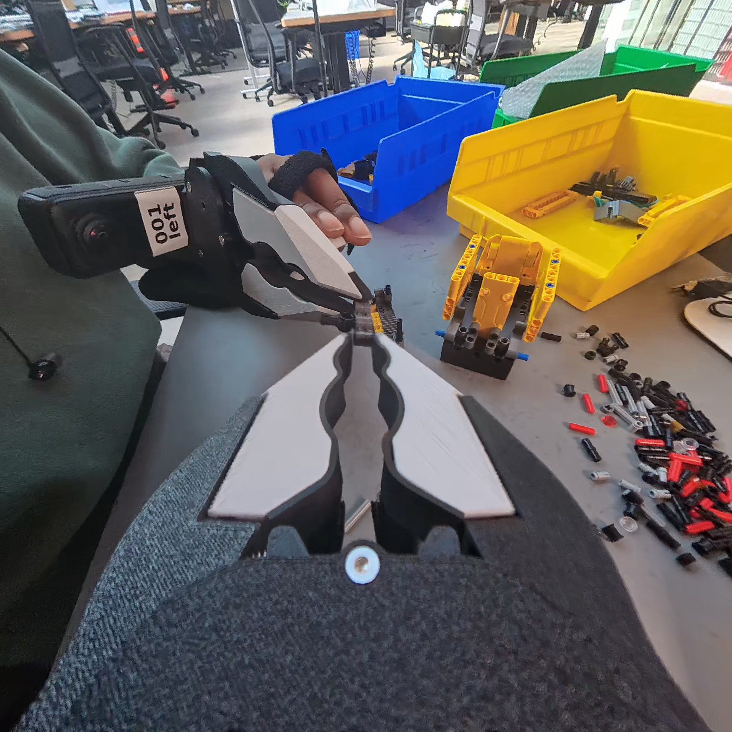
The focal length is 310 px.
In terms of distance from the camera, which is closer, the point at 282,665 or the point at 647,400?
the point at 282,665

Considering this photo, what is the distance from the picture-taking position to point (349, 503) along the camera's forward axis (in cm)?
20.5

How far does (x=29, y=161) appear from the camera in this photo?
0.759 ft

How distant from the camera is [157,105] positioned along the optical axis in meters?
3.355

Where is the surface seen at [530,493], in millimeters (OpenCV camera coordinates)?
(36, 28, 67)

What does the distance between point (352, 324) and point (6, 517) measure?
195mm

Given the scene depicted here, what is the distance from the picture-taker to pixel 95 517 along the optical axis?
20.8 centimetres

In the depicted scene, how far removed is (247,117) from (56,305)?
4.279 meters

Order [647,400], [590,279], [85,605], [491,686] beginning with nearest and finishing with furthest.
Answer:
[491,686]
[85,605]
[647,400]
[590,279]

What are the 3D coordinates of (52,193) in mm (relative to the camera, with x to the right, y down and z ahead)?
(-156, -85, 152)

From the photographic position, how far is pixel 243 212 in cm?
17.7

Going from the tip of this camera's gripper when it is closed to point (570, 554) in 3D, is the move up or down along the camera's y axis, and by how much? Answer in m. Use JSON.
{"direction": "down", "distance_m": 0.049}

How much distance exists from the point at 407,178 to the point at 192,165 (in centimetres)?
30.9

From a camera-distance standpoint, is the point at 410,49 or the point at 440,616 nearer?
the point at 440,616

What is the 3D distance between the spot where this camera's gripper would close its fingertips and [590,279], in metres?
0.229

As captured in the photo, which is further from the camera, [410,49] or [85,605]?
[410,49]

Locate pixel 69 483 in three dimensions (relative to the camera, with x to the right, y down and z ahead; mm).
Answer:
(-169, 67, 174)

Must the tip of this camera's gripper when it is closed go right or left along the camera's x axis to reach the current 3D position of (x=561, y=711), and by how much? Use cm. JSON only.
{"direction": "right", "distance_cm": 2.4}

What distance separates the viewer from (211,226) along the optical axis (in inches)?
7.83

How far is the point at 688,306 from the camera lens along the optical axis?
0.289 m

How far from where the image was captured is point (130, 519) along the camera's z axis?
206 mm

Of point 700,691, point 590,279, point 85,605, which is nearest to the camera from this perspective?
point 700,691

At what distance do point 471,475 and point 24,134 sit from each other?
0.369 m

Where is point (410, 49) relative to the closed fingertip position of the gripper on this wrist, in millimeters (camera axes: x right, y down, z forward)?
(604, -4324, 4061)

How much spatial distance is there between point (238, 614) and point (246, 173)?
186 mm

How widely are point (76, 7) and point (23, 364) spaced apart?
5.257 m

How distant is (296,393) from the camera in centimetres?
9.6
